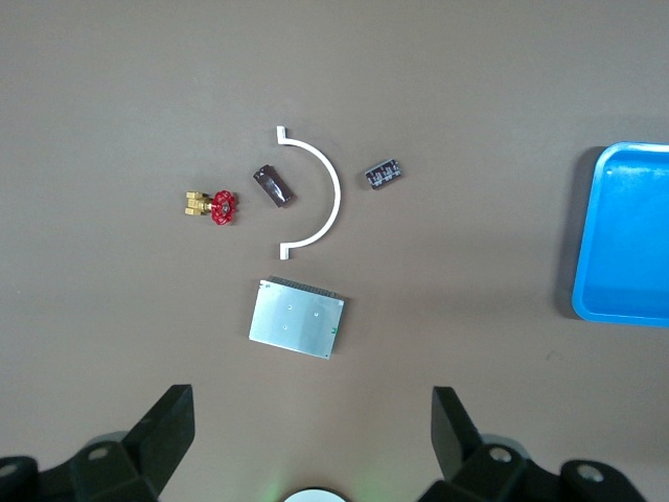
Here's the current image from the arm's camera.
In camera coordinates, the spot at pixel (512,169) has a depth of 60.3 centimeters.
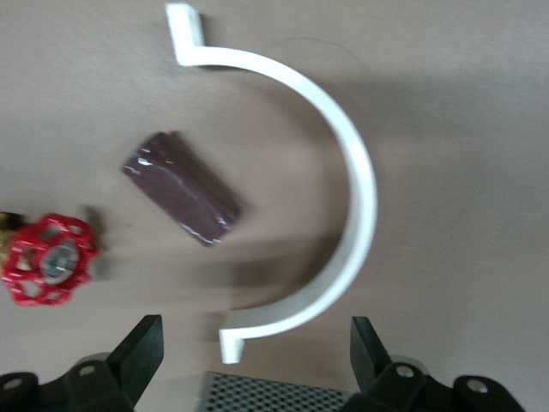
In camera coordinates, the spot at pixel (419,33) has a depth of 16.6 centimeters.
